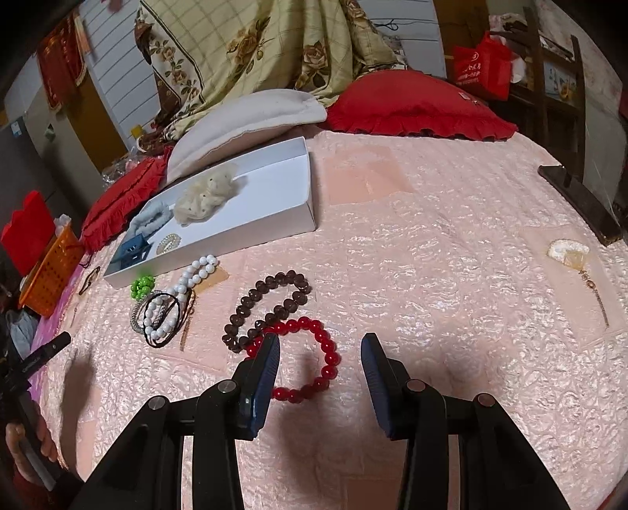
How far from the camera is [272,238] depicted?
0.24m

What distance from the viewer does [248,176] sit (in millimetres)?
363

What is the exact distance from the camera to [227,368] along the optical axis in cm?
16.9

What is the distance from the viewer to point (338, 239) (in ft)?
0.73

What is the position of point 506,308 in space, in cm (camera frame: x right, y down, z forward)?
(13.9, 2.2, 13.6)

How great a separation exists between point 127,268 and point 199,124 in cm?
39.8

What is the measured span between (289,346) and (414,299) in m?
0.10

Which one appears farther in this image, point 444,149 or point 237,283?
point 444,149

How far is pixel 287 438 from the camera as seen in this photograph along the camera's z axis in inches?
5.03

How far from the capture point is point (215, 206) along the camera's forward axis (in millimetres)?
322

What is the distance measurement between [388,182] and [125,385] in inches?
14.58

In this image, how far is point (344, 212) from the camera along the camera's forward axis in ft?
0.79

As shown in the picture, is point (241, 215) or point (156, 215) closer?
point (241, 215)

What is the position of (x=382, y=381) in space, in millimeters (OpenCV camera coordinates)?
(24, 37, 80)

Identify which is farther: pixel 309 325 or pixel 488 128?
pixel 488 128

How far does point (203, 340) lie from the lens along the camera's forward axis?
0.19 meters

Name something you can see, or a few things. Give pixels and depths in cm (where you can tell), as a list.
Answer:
- cream fan-shaped pendant (567, 253)
- dark brown bead bracelet (267, 310)
- small blue box (132, 249): 30.5 cm
- red bead bracelet (314, 359)
- white tray (220, 239): 23.5 cm
- silvery bangle (134, 320)

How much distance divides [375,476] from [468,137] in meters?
0.45
